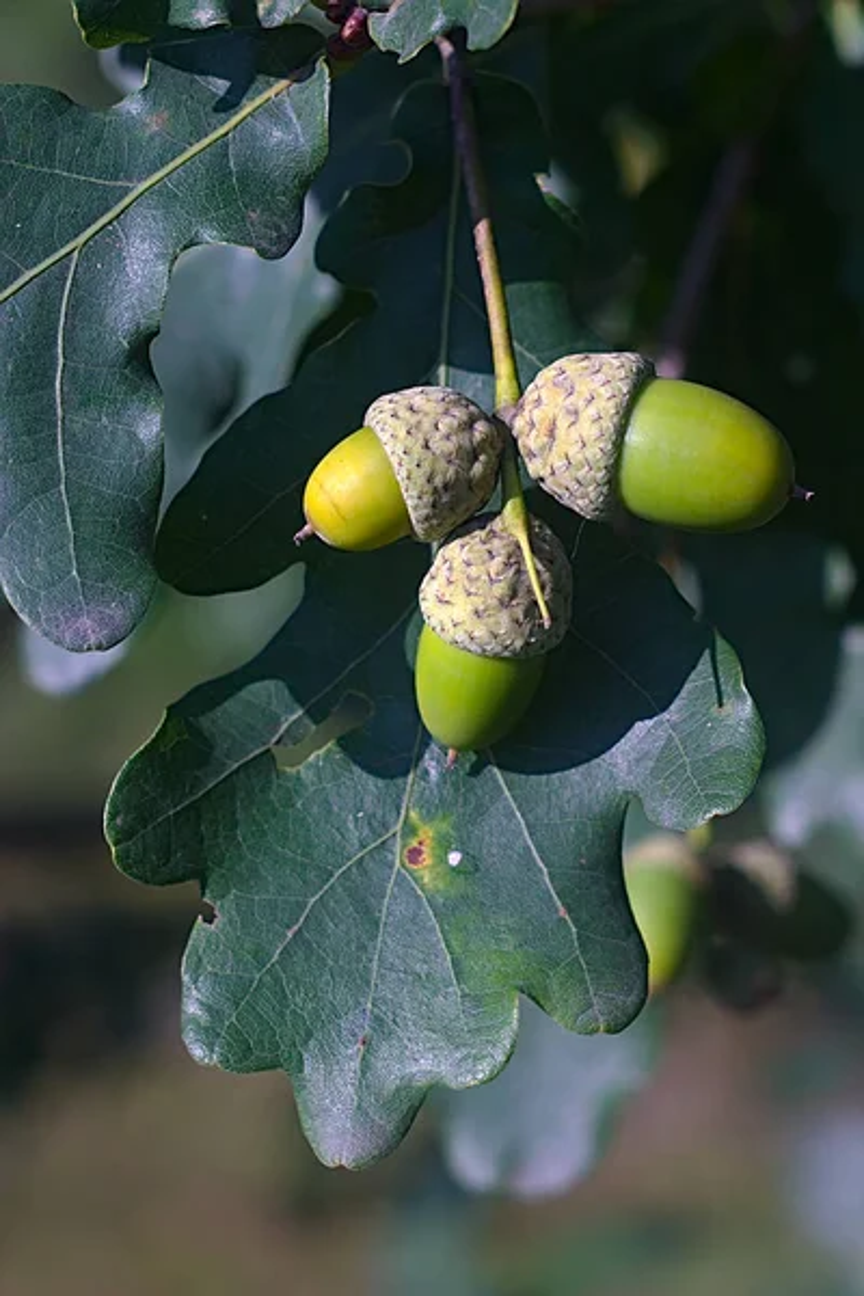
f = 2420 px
Any idea how far the lobed leaf seen at (424, 845) is from the brown twig seen at (493, 292)?
=> Approximately 6.3cm
In this picture, how far from the camera is the lobed leaf seen at (424, 845)?
=> Approximately 27.5cm
Please report the distance between the lens and the acorn cap seen at (579, 426).
=> Approximately 24.8cm
How much is the distance from the acorn cap seen at (579, 426) to the cluster of acorns seen at (579, 465)?
=> Approximately 0.4cm
If I'm looking through this camera, how far away is the cluster of acorns seen at (579, 465)?
=> Approximately 24.9cm
I'm wondering how far point (20, 584) is from point (763, 677).
=> Approximately 14.3cm
Could you estimate how far the brown twig seen at (493, 292) is from the camera?
=> Approximately 26.3cm
What distance is there between point (197, 1024) and point (716, 737)?
=> Approximately 6.6cm
